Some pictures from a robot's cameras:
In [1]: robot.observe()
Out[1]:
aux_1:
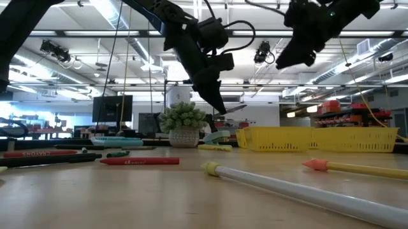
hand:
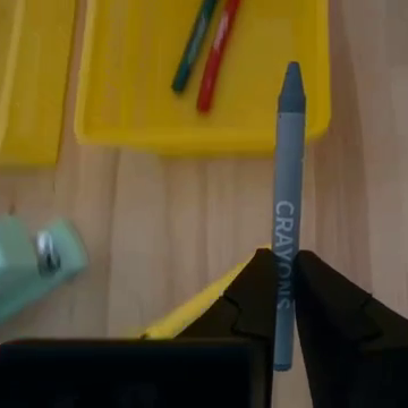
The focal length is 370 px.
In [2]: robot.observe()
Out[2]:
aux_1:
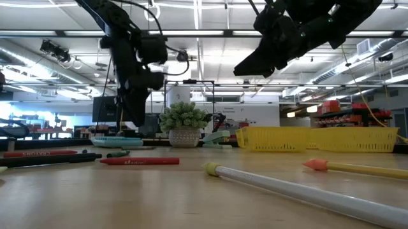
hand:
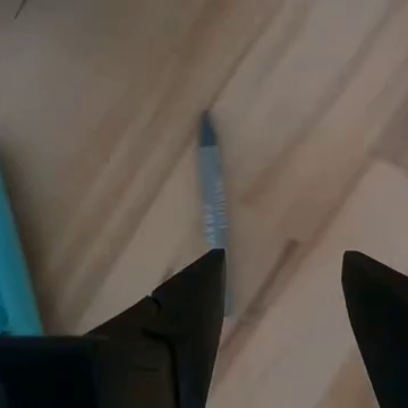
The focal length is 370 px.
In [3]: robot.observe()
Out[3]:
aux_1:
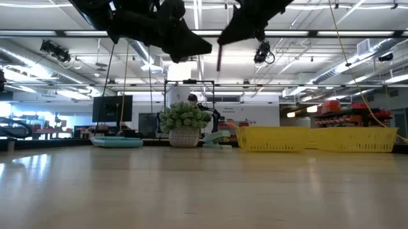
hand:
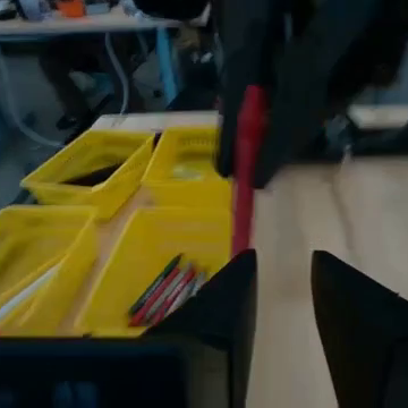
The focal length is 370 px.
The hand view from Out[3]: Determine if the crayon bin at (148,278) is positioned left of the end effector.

yes

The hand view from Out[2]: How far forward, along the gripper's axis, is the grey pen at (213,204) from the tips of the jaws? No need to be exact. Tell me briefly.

2 inches or so.

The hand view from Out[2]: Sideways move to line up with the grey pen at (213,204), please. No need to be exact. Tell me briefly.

Roughly 1 inch left for the grey pen at (213,204).

